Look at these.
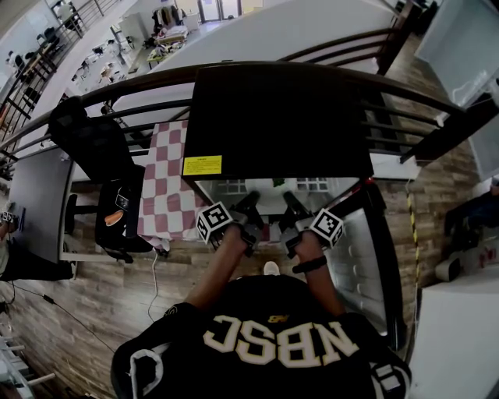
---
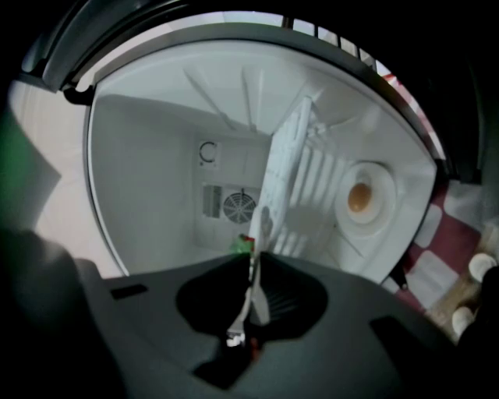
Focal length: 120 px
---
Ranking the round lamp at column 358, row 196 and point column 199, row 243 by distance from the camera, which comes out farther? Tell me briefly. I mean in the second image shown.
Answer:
point column 199, row 243
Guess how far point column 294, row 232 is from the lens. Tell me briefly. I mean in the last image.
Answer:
The camera is 30.6 centimetres from point column 294, row 232.
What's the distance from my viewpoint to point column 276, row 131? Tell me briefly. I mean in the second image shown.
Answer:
About 17.2 centimetres from the camera.
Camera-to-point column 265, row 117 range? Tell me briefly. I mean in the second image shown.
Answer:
Estimated at 13.1 centimetres.
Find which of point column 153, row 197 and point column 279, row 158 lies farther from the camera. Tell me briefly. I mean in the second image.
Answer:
It would be point column 153, row 197.
